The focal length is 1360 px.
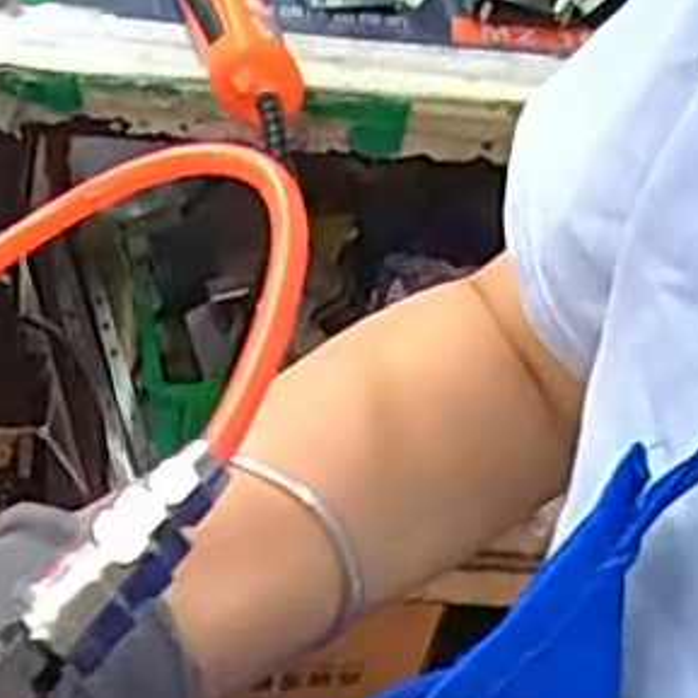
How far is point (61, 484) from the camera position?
851mm

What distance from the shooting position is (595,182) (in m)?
0.35

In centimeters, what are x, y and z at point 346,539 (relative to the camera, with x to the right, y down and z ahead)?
(-0.1, 5.0, 36.9)

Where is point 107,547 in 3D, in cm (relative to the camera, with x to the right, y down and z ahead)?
(-5.0, 4.1, 28.2)

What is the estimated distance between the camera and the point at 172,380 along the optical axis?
3.195ft

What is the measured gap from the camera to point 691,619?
0.843 ft

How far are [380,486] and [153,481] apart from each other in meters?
0.10

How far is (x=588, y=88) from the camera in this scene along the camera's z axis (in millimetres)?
366

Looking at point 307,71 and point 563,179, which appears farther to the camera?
point 307,71

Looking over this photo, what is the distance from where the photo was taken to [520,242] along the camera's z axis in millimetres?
389

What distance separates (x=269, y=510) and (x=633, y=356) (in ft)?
0.37

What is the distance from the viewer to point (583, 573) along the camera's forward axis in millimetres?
241

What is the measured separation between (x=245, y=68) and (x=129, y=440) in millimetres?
443

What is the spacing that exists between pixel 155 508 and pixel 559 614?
3.51 inches

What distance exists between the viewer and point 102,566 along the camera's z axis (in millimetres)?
281

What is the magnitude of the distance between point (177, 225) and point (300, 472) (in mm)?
652

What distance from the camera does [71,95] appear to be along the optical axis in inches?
26.70

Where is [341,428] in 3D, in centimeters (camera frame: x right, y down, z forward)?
(-0.2, 2.1, 37.4)

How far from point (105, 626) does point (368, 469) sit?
0.364 ft
